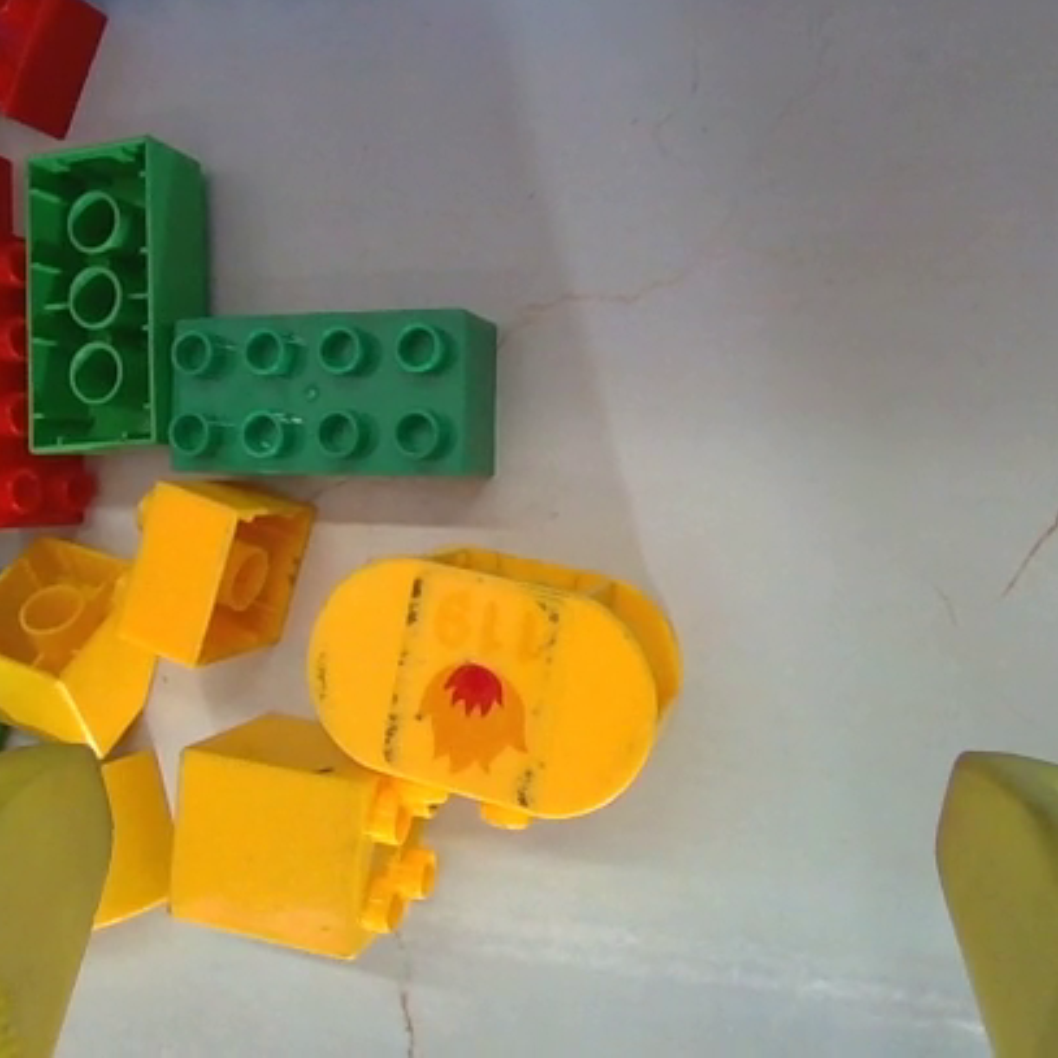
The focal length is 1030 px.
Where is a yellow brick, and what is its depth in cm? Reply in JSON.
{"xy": [300, 851], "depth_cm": 18.1}
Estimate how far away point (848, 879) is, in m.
0.184
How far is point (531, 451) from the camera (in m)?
0.205
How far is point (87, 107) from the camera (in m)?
0.240
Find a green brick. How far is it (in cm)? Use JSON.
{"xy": [305, 393], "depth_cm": 19.8}
